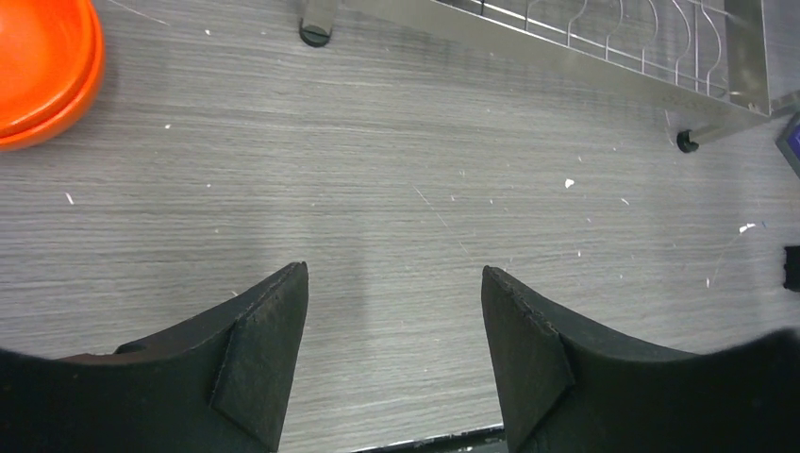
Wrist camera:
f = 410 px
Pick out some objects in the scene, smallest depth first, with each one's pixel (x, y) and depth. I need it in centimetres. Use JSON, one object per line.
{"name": "orange bowl", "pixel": [52, 53], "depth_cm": 20.8}
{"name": "metal dish rack", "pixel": [705, 59], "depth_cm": 44.4}

